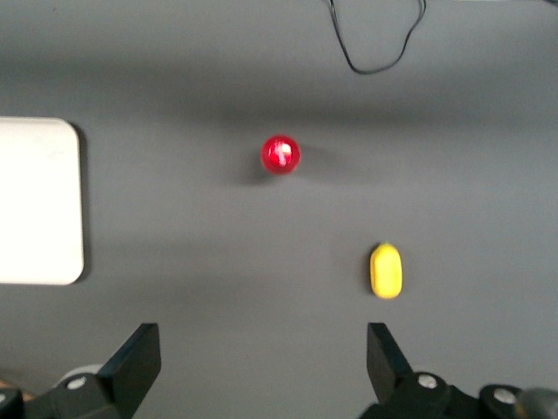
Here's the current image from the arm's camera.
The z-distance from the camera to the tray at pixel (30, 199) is 22.3 inches.
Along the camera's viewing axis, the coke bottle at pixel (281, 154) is 16.0 inches out.
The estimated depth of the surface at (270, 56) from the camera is 21.3 inches.
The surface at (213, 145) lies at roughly 22.0 inches from the camera.
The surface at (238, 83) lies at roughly 21.5 inches from the camera.
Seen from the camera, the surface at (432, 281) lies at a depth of 23.1 inches.
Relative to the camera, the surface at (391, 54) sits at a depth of 21.4 inches.
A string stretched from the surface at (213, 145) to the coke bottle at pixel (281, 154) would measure 7.4 inches.
